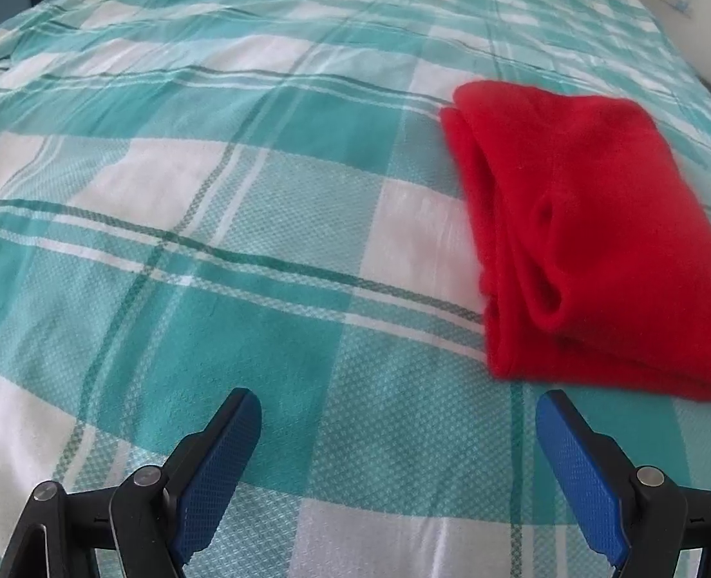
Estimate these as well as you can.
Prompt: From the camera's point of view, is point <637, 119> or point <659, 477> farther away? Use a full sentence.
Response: In terms of distance to the camera, between point <659, 477> and point <637, 119> the larger belongs to point <637, 119>.

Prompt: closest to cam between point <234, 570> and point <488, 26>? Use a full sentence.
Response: Comparing point <234, 570> and point <488, 26>, the smaller distance from the camera belongs to point <234, 570>.

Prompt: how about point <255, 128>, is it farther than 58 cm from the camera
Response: No.

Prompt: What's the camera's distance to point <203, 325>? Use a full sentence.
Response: The image puts point <203, 325> at a depth of 15.4 cm.

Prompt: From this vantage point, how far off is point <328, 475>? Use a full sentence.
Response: In camera coordinates, point <328, 475> has a depth of 12.5 cm.

